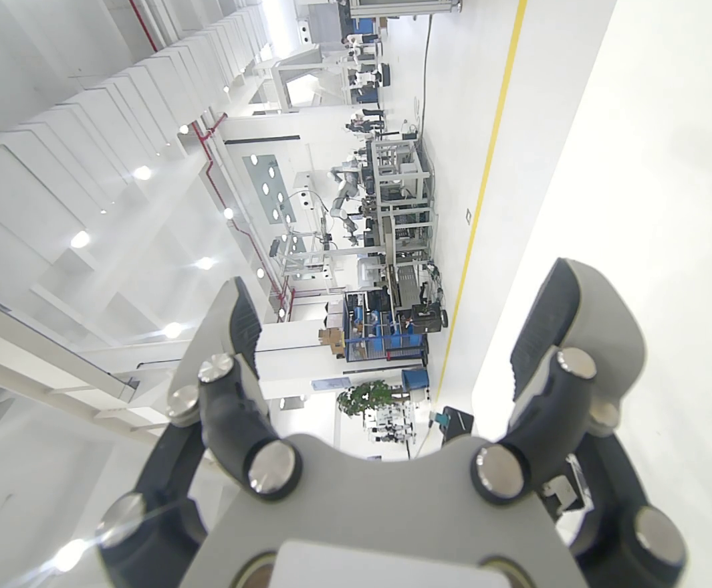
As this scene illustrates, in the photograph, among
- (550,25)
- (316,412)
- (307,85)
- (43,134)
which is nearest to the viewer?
(550,25)

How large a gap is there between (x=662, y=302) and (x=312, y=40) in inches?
251.14

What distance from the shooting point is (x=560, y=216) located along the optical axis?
33.8 cm

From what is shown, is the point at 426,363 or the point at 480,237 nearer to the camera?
the point at 480,237

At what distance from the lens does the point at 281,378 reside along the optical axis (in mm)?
5869

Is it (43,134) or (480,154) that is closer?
(480,154)

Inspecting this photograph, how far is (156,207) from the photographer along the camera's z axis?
14.520 feet

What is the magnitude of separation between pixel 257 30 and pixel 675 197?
22.744 feet

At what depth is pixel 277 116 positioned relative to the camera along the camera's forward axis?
5534 millimetres

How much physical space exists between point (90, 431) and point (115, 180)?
3.644 m

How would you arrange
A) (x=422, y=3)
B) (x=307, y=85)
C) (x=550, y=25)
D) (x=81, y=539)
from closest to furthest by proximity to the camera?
(x=550, y=25) < (x=422, y=3) < (x=81, y=539) < (x=307, y=85)

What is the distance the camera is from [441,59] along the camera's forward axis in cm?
288.7

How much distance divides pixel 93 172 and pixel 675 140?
477.6cm

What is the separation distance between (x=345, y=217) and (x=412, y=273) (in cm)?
143.0

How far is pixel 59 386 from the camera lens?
4.641 m

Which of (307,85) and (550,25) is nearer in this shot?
(550,25)

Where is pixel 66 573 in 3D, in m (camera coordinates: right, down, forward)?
(-3.380, 3.253, 4.355)

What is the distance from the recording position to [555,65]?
4.016ft

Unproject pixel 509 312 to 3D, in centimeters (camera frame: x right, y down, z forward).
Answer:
(28.7, 3.1, 52.9)

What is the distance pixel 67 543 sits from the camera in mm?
4595

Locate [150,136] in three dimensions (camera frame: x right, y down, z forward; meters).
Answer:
(-2.594, -2.042, 3.906)

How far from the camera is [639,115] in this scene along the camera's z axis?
0.210 meters

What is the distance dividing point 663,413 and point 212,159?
6.723 metres
